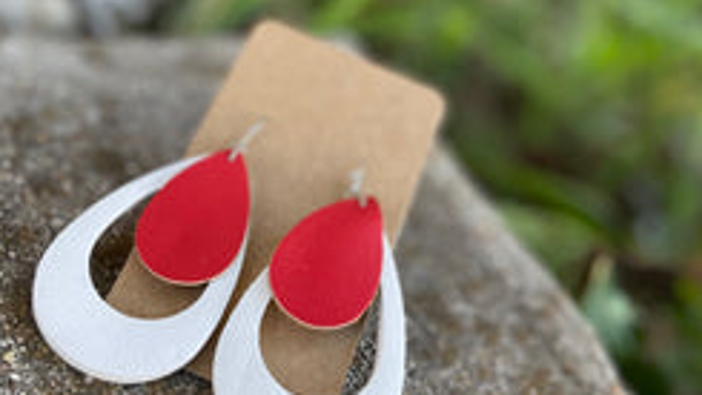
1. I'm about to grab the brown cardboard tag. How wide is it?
0.054 meters
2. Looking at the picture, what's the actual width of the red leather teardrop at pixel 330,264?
0.023 meters
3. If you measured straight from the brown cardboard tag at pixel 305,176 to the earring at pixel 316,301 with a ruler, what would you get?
0.042 meters
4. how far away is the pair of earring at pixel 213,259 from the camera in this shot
0.343 meters
